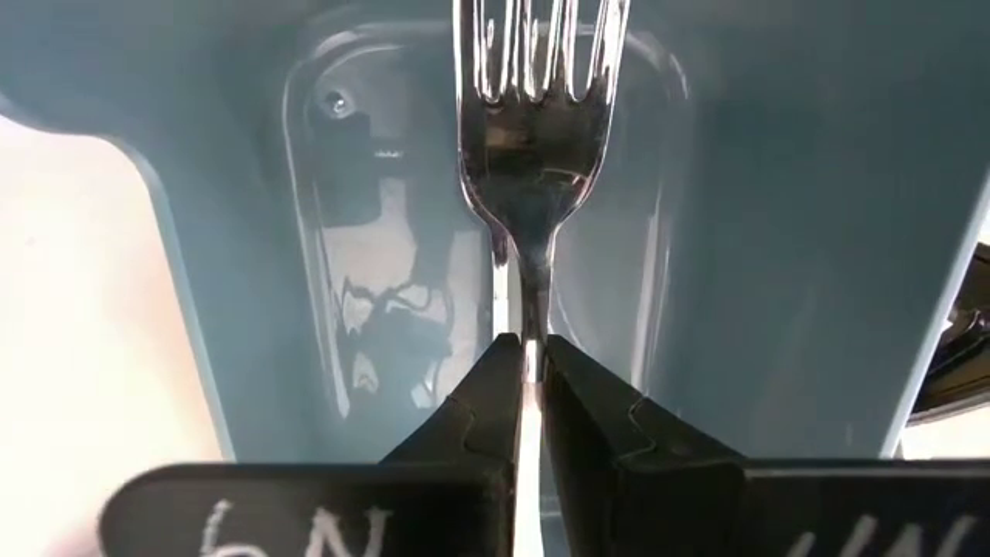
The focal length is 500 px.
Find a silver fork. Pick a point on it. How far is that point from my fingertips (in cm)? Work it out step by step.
Where the fingertips would meet: at (541, 359), depth ≈ 10.9 cm
Silver fork: at (534, 124), depth ≈ 9.6 cm
Forward = object depth − fingertip depth = 9.6 − 10.9 = -1.3 cm
Right of the fingertips ≈ -0.2 cm
Down from the fingertips ≈ -4.7 cm
Straight-line distance = √(forward² + right² + down²) = √((-1.3)² + (-0.2)² + (-4.7)²) = 4.9 cm
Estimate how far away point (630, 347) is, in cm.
18.4
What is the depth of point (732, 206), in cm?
15.7
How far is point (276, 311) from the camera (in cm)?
17.0
